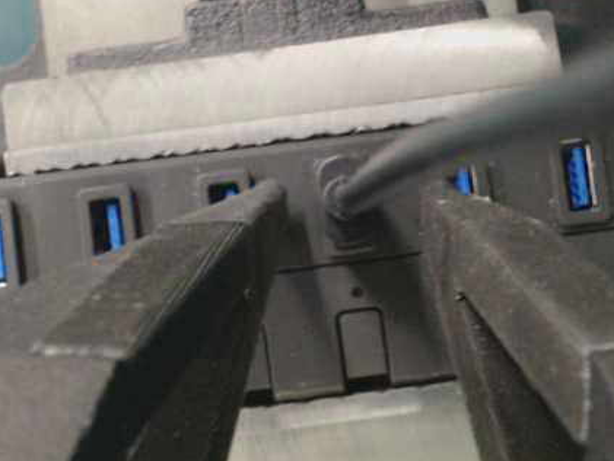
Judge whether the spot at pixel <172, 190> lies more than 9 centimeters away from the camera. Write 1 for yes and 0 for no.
1
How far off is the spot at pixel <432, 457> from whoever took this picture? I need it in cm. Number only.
17
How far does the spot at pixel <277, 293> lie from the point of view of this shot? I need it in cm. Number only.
17
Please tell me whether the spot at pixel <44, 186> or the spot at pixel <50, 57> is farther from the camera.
spot at pixel <50, 57>
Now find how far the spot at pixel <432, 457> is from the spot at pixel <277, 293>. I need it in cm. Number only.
4
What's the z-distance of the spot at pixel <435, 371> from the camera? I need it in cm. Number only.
17
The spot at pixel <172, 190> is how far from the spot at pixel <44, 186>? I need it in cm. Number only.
2
